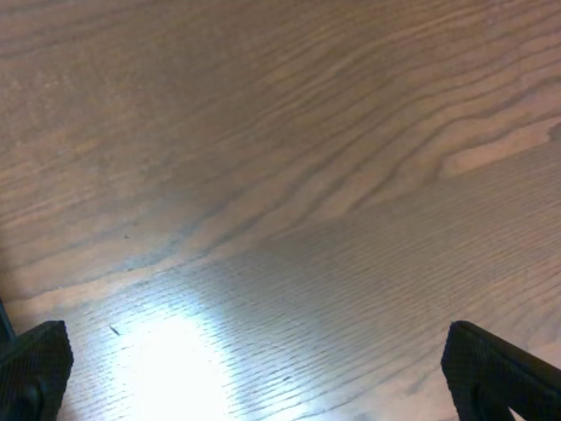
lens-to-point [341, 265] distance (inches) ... 13.0
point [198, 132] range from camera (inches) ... 11.7
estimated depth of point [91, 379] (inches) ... 12.3
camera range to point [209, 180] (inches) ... 12.0
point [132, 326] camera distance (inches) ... 12.3
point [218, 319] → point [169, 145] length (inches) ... 5.8
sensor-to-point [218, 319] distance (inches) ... 12.7
